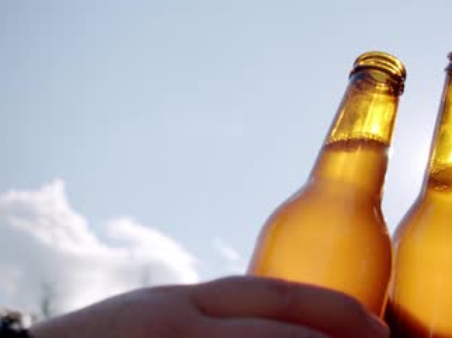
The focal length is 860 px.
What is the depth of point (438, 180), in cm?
47.1
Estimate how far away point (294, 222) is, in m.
0.42
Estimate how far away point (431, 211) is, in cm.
46.6
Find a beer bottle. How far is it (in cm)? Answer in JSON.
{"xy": [341, 195], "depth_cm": 43.8}
